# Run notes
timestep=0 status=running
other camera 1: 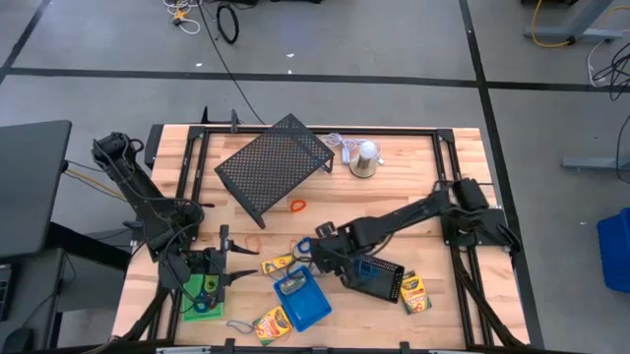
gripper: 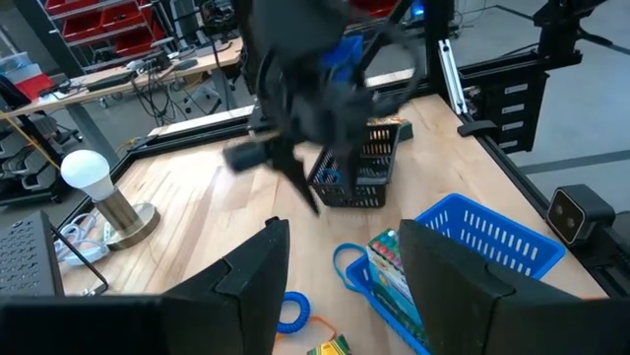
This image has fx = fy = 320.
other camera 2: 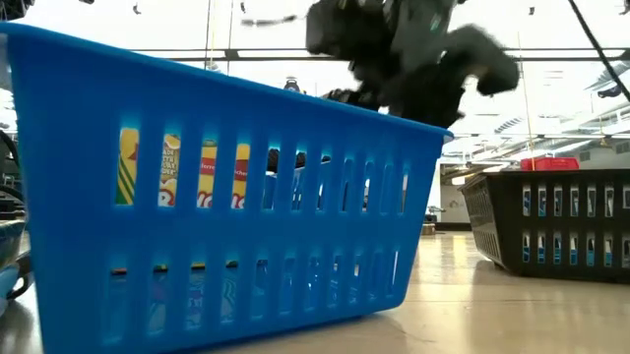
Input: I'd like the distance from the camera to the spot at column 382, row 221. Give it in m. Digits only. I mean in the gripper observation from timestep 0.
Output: 0.415
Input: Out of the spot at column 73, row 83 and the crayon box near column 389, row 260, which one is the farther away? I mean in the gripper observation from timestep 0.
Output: spot at column 73, row 83
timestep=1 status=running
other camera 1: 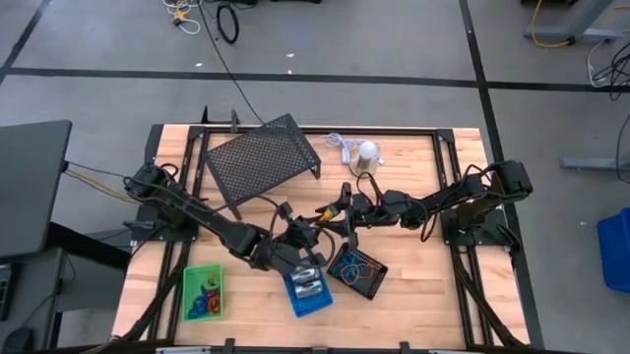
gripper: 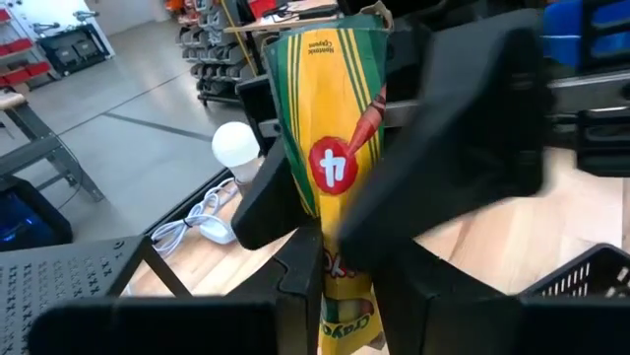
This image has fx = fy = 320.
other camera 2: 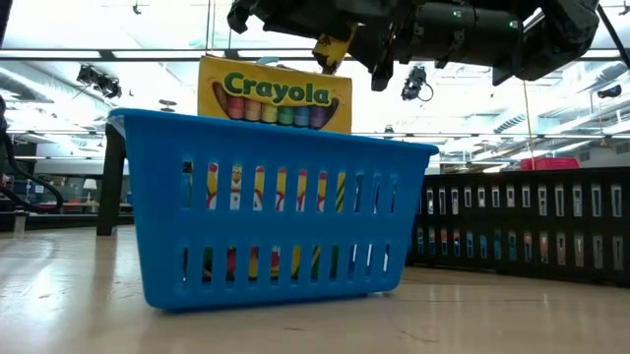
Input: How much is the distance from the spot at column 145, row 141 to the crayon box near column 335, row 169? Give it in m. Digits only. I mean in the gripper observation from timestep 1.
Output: 3.436
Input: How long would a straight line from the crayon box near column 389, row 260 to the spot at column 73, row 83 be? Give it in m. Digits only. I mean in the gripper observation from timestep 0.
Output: 2.747
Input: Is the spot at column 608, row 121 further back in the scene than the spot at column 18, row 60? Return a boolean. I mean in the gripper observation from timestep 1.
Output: false
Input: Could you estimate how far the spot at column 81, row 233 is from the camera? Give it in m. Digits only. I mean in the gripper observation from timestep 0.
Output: 0.516
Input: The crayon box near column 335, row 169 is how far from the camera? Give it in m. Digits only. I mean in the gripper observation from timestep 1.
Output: 0.088
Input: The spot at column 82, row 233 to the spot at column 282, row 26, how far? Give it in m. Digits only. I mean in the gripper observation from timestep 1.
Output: 1.892
